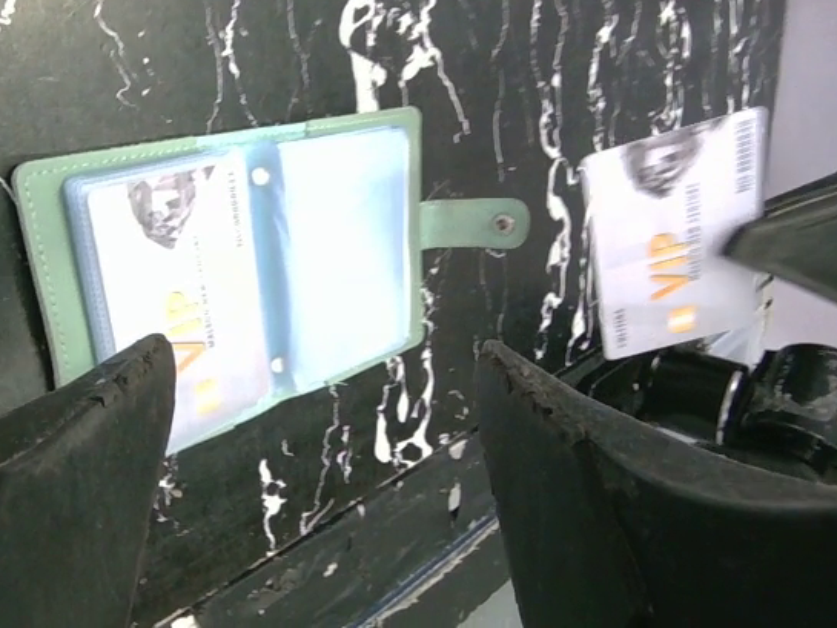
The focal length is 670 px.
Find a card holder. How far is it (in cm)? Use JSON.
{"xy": [237, 240], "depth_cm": 22.0}
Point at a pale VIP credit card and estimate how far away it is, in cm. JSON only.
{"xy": [671, 186], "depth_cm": 20.6}
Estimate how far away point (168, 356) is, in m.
0.139
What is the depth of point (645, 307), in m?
0.231
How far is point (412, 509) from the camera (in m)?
0.338
